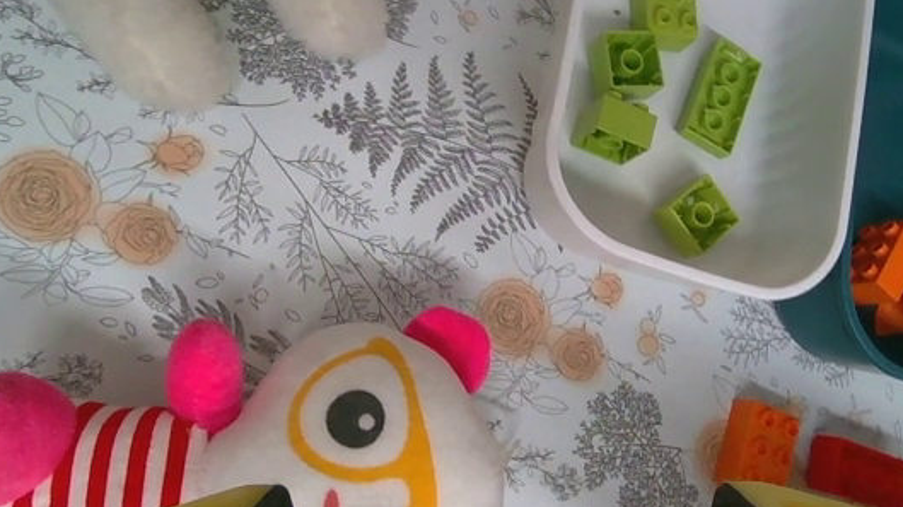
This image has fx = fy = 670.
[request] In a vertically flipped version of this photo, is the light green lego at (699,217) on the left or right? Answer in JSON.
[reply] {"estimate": "right"}
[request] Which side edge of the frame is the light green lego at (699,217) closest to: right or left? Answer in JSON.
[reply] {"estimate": "right"}
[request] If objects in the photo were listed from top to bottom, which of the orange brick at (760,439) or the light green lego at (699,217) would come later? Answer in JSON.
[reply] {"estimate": "the orange brick"}
